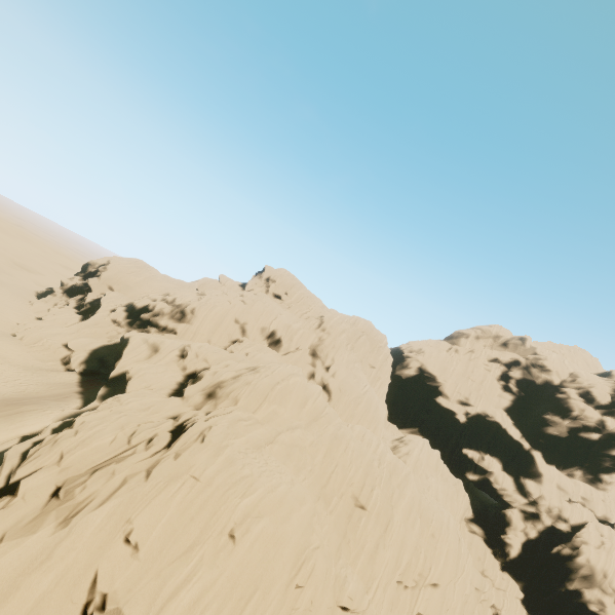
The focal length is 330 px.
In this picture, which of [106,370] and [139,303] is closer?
[106,370]

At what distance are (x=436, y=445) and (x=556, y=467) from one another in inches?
618

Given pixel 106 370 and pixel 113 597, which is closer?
pixel 113 597

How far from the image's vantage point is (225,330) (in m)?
42.0

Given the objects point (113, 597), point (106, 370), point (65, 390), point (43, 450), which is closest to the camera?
point (113, 597)

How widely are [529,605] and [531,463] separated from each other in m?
16.4

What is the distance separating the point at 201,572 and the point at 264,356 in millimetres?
25010

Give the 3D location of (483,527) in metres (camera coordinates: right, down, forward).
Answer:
(23.26, 29.28, 43.60)

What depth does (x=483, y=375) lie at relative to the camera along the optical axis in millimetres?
58133

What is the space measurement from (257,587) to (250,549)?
1314 mm

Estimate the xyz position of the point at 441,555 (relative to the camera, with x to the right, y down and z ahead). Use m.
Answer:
(12.58, 23.38, 30.70)

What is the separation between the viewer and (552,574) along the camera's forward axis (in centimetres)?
3965

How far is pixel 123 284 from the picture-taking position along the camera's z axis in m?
56.9

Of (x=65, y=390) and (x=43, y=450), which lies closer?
(x=43, y=450)

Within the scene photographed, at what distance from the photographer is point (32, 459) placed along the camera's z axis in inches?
624

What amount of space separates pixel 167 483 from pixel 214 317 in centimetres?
2832

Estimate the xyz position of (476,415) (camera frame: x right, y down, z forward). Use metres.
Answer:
(27.17, 17.46, 53.00)

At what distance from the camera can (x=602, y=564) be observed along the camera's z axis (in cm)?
3788

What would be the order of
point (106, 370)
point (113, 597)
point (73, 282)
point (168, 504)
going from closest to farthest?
point (113, 597) < point (168, 504) < point (106, 370) < point (73, 282)

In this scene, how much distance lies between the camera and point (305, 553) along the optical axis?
15600mm

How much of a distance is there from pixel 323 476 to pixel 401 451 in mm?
20817

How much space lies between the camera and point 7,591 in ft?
35.8

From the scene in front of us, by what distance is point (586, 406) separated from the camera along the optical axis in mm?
47901
